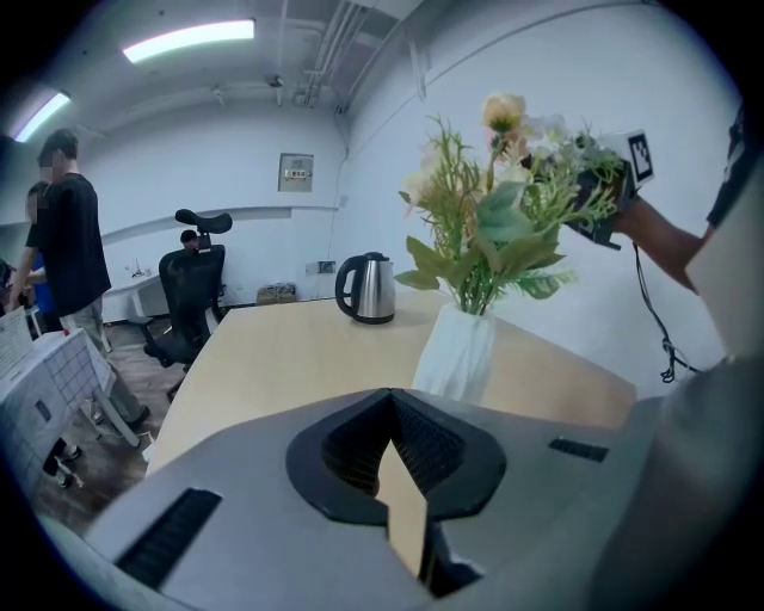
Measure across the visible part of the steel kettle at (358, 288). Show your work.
Actual size ~ 18.2 cm
Endpoints: (336, 288), (394, 288)
Size in the image = 394 - 336 = 58 px
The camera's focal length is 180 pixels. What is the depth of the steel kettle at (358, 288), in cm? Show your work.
Depth = focal length * actual size / size in the image = 180 * 18.2 / 58 = 56.5 cm
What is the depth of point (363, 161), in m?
1.634
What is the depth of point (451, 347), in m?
0.123
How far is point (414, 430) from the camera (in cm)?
7.9
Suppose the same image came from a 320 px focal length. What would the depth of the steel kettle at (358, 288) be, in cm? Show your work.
Depth = focal length * actual size / size in the image = 320 * 18.2 / 58 = 100.4 cm
